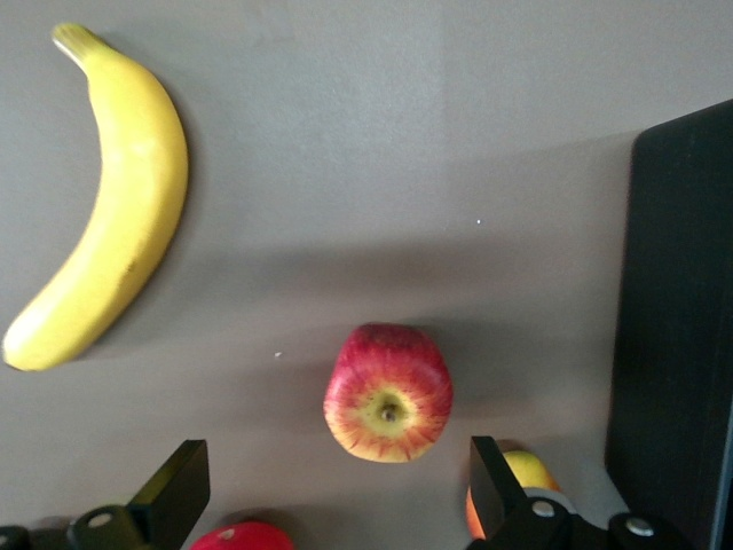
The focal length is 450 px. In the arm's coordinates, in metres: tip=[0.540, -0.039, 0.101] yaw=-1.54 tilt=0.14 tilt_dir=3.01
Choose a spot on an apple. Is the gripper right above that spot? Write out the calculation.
Apple: pixel (388, 392)
Where the gripper would land: (351, 384)
Offset right in the image ≈ 0.018 m
Offset up in the image ≈ -0.005 m
Image right, in the arm's axes = (cos(yaw), sin(yaw)) = (cos(-1.54), sin(-1.54)) = (0.031, -1.000)
Image up, in the arm's axes = (-sin(yaw), cos(yaw)) = (1.000, 0.031)
Move = offset right × image right + offset up × image up = 0.018 × (0.031, -1.000) + (-0.005) × (1.000, 0.031) = (-0.004, -0.018) m
New position = tip + move = (0.540, -0.039) + (-0.004, -0.018) = (0.536, -0.057) m
Length of the move = √((-0.004)² + (-0.018)²) = 0.018 m
Lined up (within 0.02 m)? 0.018 < 0.02, so yes
